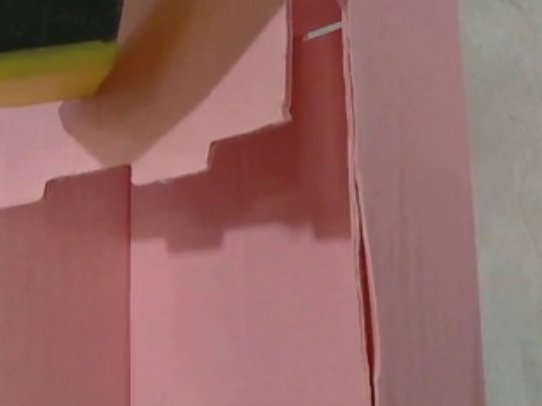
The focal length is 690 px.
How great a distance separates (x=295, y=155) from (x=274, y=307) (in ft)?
0.103

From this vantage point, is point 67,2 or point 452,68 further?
point 452,68

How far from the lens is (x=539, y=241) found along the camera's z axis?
11.63 inches

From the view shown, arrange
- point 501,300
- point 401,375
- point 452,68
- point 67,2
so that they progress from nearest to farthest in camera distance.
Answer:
point 67,2 < point 401,375 < point 452,68 < point 501,300

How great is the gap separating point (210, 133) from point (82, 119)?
32 millimetres

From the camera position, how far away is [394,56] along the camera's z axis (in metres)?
0.115

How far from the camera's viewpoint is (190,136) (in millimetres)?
107

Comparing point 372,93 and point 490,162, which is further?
point 490,162

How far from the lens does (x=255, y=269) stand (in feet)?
0.478

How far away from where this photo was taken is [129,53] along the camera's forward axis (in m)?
0.119

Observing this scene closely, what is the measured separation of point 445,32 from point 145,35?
0.180 feet

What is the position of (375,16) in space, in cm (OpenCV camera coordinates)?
(1.7, -3.1, 11.2)

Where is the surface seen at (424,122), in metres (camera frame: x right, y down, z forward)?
(0.027, -0.014, 0.119)

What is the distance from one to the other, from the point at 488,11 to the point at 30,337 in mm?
233

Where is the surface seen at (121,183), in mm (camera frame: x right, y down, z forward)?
(-37, -5, 180)

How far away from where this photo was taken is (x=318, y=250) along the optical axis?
0.433 ft

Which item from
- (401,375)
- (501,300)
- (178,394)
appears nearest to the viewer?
(401,375)

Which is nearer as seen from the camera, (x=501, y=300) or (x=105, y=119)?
(x=105, y=119)

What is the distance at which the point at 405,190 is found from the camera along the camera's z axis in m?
0.113

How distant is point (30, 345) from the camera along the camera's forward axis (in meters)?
0.163

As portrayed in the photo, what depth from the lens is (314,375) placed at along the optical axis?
0.129m
